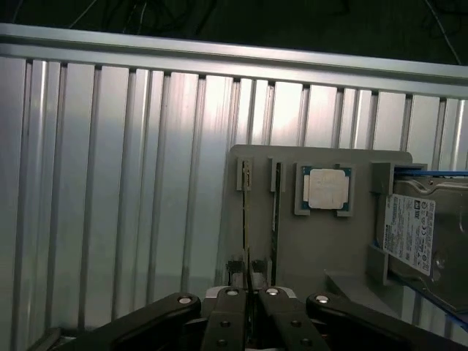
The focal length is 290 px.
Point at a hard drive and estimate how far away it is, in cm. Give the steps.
Location: (417, 234)
Edge pixels: (421, 177), (421, 293)
Span in the image = 293 - 177 = 116 px
Physical span ≈ 9.9 cm
Distance from the camera = focal length · physical span / span in the image = 290 · 9.9 / 116 = 24.8 cm
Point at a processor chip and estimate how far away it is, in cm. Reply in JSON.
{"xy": [325, 189], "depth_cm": 30.9}
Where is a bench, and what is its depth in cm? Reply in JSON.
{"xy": [110, 183], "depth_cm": 32.8}
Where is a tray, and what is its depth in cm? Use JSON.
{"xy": [322, 248], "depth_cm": 32.3}
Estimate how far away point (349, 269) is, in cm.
32.4
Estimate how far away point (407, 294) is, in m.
0.333
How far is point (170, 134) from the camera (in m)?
0.328
